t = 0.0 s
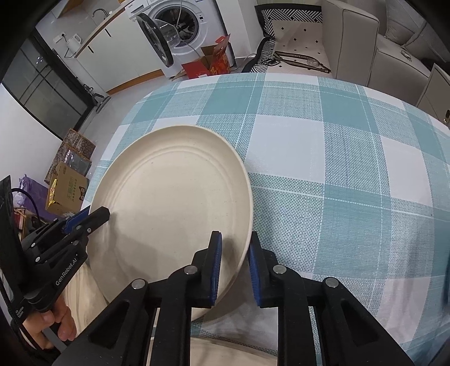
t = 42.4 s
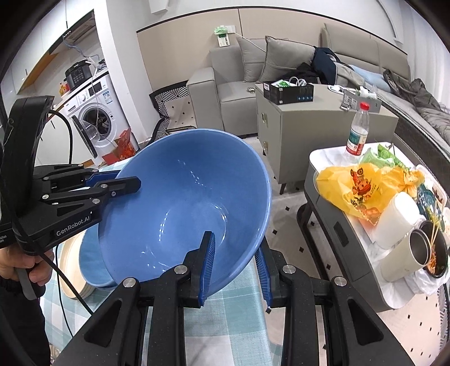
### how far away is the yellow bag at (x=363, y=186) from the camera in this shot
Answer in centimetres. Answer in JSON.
{"answer_cm": 41.4}

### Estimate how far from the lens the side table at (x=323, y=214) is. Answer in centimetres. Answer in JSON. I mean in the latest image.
{"answer_cm": 53.1}

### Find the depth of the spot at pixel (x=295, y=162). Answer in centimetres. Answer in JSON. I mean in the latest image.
{"answer_cm": 71.7}

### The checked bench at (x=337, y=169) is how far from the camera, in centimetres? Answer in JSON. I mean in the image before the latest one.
{"answer_cm": 13.6}

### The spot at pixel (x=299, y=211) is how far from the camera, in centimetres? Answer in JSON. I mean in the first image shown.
{"answer_cm": 13.3}

